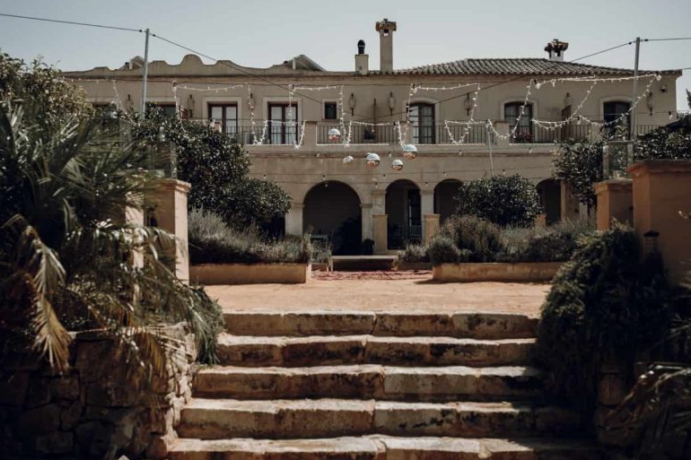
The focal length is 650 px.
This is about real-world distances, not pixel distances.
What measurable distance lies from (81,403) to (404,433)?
9.23 ft

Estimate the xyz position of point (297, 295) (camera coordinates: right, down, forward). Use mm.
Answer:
(-724, 990, 9745)

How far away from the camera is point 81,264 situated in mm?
4832

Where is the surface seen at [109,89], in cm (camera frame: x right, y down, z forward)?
(-890, -530, 2447)

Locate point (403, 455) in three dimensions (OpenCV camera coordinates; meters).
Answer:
(0.47, 1.84, 5.25)

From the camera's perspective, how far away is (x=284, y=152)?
2245 centimetres

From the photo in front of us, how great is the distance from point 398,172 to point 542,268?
36.8ft

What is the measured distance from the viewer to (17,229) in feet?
15.6

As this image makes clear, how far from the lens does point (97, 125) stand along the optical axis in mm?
5186

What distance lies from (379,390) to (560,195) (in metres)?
20.6

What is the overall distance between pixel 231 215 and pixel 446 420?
10940 mm

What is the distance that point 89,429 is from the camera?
554 cm

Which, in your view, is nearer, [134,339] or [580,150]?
[134,339]

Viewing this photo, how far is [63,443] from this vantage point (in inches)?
219

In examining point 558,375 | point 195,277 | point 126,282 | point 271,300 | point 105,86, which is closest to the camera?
point 126,282

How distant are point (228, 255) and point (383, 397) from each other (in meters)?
6.81

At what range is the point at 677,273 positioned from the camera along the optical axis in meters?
5.94

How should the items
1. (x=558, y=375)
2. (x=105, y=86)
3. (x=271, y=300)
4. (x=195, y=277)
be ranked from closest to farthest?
(x=558, y=375) → (x=271, y=300) → (x=195, y=277) → (x=105, y=86)

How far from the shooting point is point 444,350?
6.36 meters

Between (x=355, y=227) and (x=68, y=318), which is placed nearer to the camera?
(x=68, y=318)

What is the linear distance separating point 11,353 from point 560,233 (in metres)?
10.5

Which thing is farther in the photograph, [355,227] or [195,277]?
[355,227]

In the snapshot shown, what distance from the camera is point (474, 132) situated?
24664mm
